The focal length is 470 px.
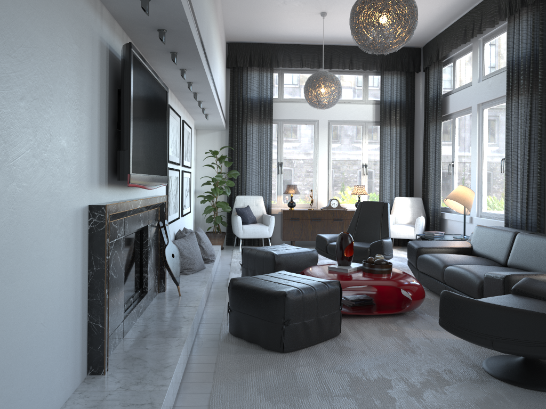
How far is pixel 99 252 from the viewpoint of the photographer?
6.95ft

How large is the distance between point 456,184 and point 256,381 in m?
5.33

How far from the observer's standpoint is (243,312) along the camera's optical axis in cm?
304

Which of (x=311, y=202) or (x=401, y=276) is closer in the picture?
(x=401, y=276)

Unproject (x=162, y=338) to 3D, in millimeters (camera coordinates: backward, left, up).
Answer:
(-2621, 614, -852)

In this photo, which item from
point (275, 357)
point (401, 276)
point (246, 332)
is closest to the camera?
point (275, 357)

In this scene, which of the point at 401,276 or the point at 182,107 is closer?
the point at 401,276

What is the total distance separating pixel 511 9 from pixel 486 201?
230 cm

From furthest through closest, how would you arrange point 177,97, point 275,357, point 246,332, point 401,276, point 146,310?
point 177,97, point 401,276, point 146,310, point 246,332, point 275,357

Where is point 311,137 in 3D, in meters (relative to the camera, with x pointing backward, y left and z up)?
(-7.86, -0.63, 0.80)

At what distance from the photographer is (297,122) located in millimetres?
7814

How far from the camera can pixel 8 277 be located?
1.40m

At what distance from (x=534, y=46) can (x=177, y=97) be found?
12.0 ft

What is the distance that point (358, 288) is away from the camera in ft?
14.5

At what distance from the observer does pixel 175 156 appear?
4.64 metres

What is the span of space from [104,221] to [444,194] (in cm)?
618

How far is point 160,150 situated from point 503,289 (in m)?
2.48

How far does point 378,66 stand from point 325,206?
8.14ft

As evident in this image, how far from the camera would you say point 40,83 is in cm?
160

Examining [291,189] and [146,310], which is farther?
[291,189]

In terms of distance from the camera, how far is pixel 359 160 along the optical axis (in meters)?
7.91

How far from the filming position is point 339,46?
769 cm

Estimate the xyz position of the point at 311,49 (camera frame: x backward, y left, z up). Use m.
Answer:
(-7.66, -0.62, 2.20)
